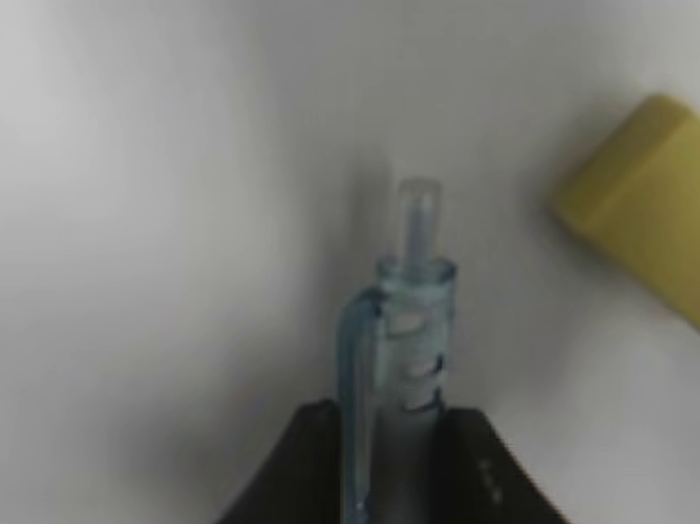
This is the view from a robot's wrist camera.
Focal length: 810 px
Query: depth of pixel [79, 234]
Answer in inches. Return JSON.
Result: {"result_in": 4.4}
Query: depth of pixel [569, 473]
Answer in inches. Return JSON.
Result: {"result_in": 5.4}
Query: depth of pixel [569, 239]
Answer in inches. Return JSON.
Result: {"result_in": 4.7}
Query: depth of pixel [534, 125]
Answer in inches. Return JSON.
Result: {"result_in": 4.4}
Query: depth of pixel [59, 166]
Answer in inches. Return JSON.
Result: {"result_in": 4.2}
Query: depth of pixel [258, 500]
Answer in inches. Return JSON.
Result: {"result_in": 3.6}
